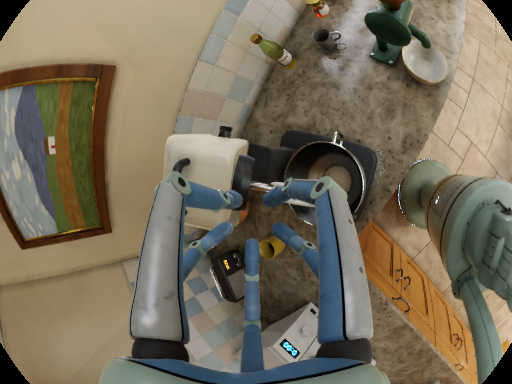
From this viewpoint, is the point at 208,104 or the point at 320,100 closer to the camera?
the point at 320,100

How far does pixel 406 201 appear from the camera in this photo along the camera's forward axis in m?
0.822

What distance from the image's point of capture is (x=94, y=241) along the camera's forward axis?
565 mm

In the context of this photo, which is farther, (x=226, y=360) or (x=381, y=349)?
(x=226, y=360)

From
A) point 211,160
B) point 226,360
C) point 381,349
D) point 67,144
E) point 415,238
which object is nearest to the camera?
point 211,160

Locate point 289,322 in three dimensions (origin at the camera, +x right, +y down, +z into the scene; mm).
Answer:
(132, 515, 567)

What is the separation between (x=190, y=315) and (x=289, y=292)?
1.694ft

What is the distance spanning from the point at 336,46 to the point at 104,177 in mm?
928

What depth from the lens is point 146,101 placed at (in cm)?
43.4

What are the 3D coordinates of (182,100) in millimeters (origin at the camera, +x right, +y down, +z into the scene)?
(-249, -310, 517)

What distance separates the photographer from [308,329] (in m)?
0.489

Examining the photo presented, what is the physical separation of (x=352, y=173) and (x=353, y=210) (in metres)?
0.114

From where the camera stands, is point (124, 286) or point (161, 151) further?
point (124, 286)

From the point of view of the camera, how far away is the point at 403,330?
365mm

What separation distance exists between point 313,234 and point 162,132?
2.147 feet

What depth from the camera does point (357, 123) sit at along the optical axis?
1.529ft

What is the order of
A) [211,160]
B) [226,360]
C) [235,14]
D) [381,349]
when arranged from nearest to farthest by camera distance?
[211,160], [235,14], [381,349], [226,360]

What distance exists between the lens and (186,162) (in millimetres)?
194

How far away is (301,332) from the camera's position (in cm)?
48.1

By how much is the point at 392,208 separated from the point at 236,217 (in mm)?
1161

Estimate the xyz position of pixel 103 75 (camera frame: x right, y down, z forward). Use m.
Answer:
(-0.395, -0.302, 0.270)

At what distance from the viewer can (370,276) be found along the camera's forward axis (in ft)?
1.865

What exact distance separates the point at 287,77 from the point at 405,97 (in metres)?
0.440
